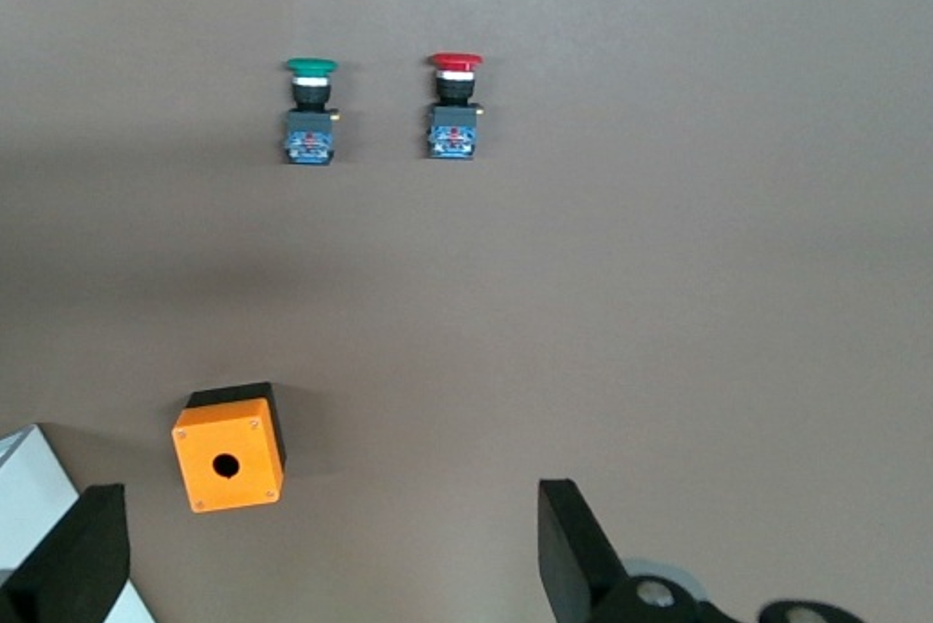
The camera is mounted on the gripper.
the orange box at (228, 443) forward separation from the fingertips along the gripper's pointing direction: 38.0 cm.
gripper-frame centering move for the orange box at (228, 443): Left 10.7 cm, down 14.8 cm.
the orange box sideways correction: Left 10.7 cm.
